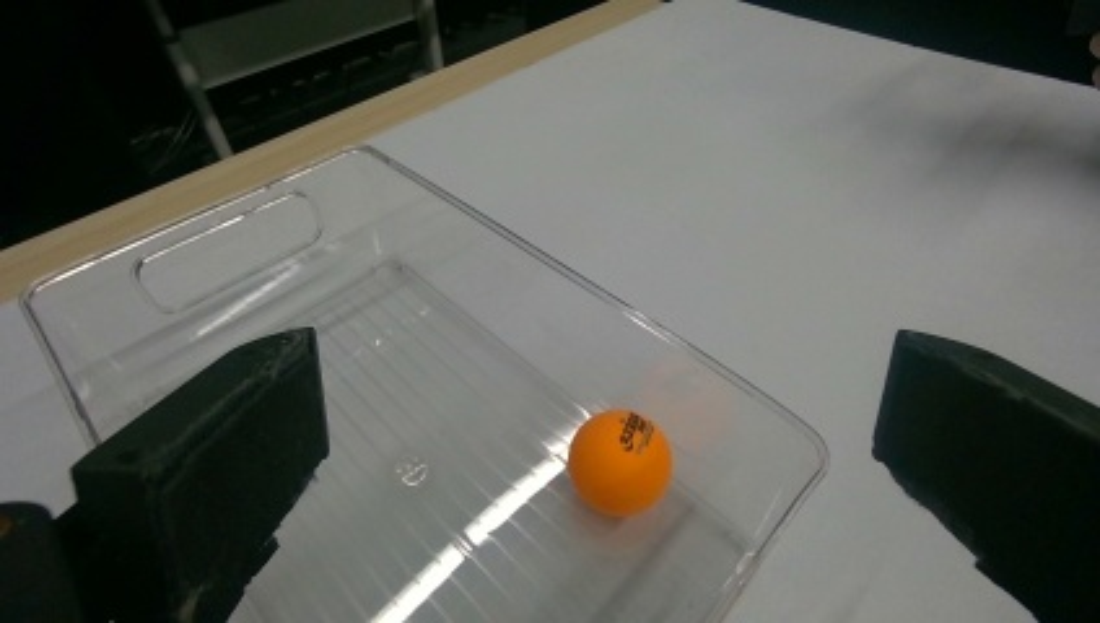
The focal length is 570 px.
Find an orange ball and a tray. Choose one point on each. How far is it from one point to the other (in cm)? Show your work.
Orange ball: pixel (621, 450), depth ~ 20.5 cm
Tray: pixel (483, 349), depth ~ 29.7 cm
Gap in the image plane ~ 6.8 cm
Depth gap = 29.7 - 20.5 = 9.2 cm
Total distance = sqrt(gap in the image plane**2 + depth gap**2) = sqrt(6.8**2 + 9.2**2) = 11.4 cm
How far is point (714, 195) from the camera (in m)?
0.390
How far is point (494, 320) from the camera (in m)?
0.312
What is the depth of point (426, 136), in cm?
45.2
